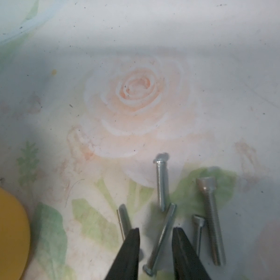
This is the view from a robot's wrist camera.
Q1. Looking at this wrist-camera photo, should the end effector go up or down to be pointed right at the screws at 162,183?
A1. Up

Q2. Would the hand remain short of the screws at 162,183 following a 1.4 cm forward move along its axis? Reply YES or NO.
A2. YES

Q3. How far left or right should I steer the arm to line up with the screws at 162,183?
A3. Right by 0.7 cm

